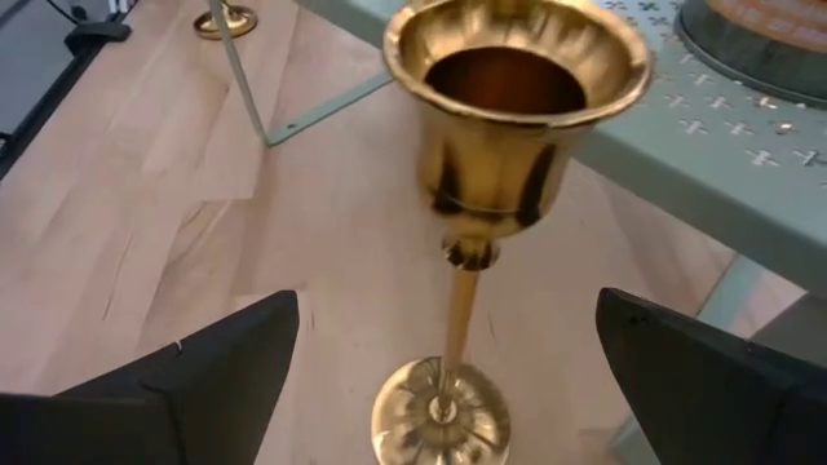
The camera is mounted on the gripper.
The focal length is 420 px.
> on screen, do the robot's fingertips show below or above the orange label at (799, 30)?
Below.
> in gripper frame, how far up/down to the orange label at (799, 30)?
0.067 meters up.
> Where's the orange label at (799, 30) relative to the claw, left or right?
Right.
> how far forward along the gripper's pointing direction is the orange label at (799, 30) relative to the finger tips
0.016 meters.
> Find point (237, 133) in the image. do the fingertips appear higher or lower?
Lower.
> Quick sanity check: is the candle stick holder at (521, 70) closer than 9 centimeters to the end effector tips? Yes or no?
Yes.
